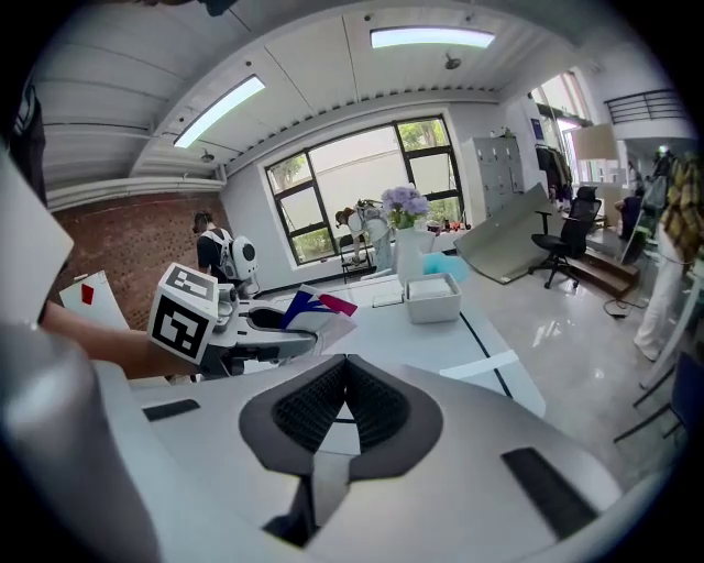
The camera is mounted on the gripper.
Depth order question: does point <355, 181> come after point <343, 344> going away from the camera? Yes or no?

Yes

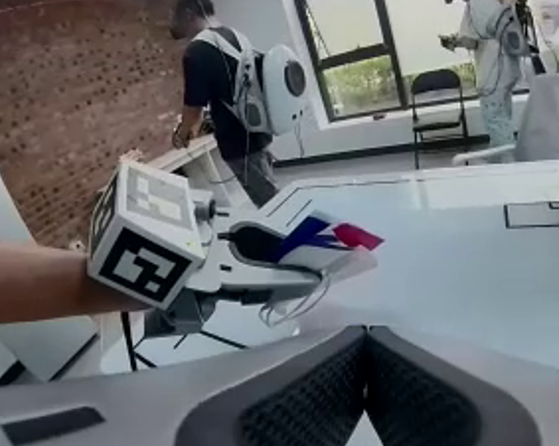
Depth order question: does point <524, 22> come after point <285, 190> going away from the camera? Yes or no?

Yes

